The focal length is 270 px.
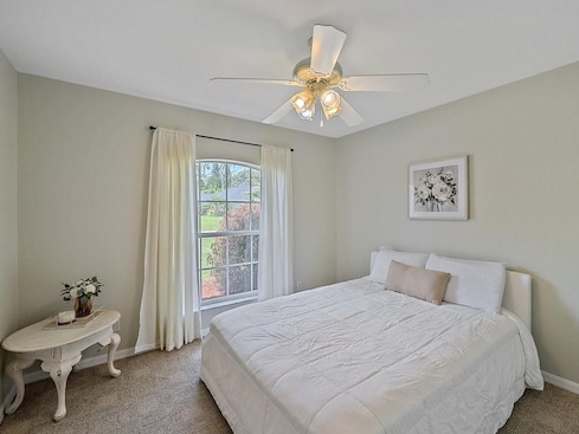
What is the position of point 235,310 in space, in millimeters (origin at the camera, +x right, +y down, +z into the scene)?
(-444, 773, 2318)

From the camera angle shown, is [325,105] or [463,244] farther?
[463,244]

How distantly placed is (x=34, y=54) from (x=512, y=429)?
4230 mm

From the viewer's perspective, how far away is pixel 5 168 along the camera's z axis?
2072 mm

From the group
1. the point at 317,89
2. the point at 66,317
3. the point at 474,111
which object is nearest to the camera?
the point at 317,89

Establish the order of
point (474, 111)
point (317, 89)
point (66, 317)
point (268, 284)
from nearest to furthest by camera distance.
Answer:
1. point (317, 89)
2. point (66, 317)
3. point (474, 111)
4. point (268, 284)

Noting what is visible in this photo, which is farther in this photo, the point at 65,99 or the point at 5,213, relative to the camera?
the point at 65,99

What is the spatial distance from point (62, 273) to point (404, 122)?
386cm

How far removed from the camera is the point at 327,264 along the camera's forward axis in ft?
13.9

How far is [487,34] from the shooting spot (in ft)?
5.58

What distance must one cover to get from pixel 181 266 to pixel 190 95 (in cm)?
175

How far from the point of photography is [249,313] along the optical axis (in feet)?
7.28

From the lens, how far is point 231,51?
6.32 ft

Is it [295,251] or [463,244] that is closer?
[463,244]

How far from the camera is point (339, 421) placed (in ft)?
3.76

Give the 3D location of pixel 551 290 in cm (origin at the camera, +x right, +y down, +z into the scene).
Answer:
(218, 61, 221)

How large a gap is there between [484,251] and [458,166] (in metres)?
0.88

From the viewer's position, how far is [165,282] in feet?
9.32

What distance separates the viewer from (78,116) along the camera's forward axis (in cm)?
252

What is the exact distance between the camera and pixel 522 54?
1.92 m

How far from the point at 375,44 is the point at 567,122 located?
1.71 metres

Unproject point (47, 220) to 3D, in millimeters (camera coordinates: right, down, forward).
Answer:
(-2068, 24, 2427)

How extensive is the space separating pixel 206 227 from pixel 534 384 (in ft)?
10.9
